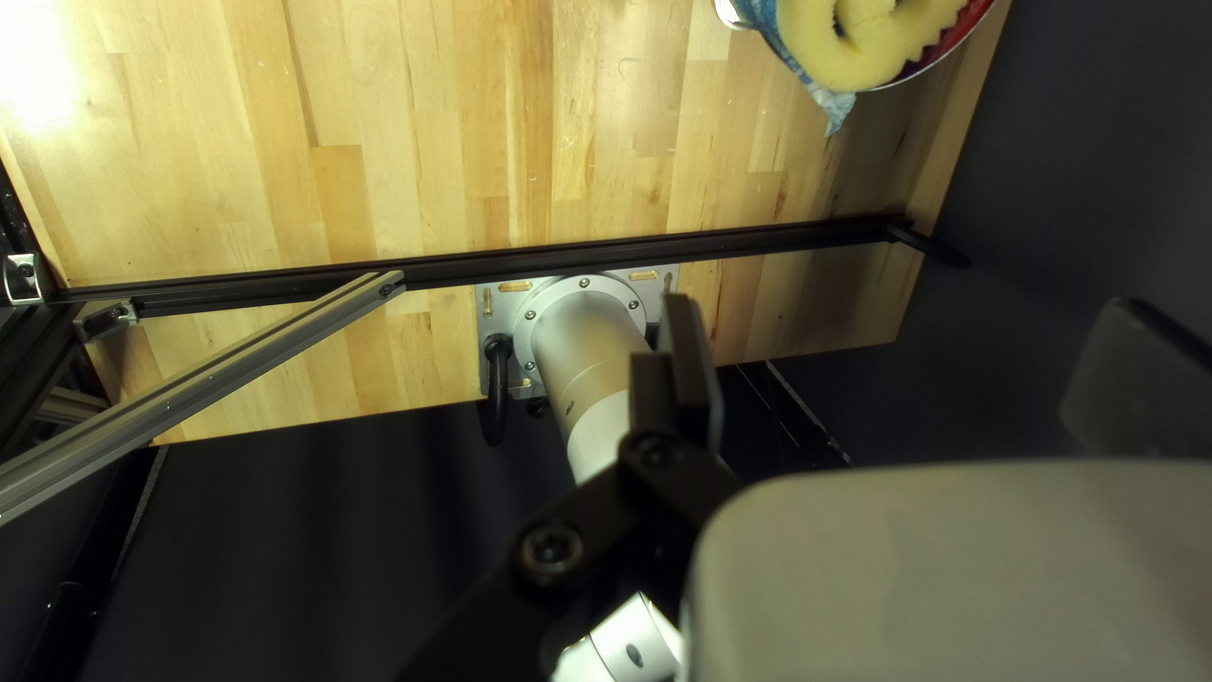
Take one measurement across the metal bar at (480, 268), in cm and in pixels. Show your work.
Actual size ≈ 64.3 cm
Endpoints: (133, 300), (889, 231)
Apparent size = √((889 - 133)² + (300 - 231)²) = 759 px
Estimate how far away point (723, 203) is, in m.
0.600
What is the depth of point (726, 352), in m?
0.700
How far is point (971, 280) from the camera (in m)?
0.664
